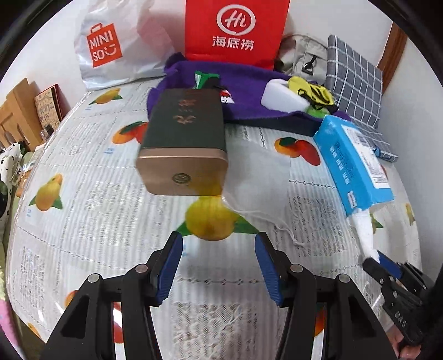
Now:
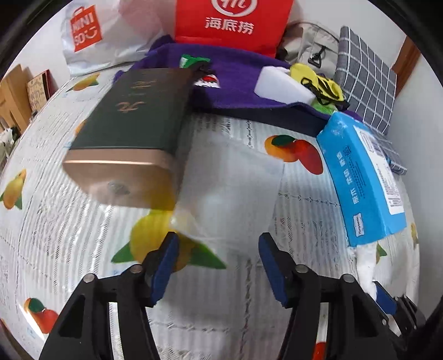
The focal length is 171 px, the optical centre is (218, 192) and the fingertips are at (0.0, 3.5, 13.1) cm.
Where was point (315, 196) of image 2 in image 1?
[316, 181]
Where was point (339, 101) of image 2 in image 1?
[329, 105]
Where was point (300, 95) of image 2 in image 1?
[298, 105]
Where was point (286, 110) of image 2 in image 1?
[288, 118]
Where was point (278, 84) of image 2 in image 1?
[280, 96]
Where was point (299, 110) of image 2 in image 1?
[298, 116]
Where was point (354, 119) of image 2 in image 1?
[342, 119]
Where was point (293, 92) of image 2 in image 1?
[292, 103]
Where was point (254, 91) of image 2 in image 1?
[261, 103]
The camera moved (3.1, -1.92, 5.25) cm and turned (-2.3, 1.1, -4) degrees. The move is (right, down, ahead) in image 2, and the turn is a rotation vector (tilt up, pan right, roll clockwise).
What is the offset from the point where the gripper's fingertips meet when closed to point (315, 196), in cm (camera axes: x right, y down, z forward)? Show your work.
Same point in image 1: (316, 181)
Lens distortion: too large to triangulate
Depth ≈ 16.3 cm
Right of the camera ≈ 10.4 cm
Down from the camera ≈ 0.4 cm
Offset = (right, down, depth) − fingertips = (10.4, 0.4, 16.3) − (0.0, 3.5, 13.1) = (10.4, -3.1, 3.2) cm
Between the fingers? no
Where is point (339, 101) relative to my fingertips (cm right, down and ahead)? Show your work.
Same point in image 1: (329, 105)
Lens distortion: too large to triangulate
Depth ≈ 18.9 cm
Right of the camera ≈ 18.9 cm
Down from the camera ≈ -14.3 cm
Offset = (right, down, depth) − fingertips = (18.9, -14.3, 18.9) − (0.0, 3.5, 13.1) = (18.9, -17.8, 5.8) cm
Between the fingers? no
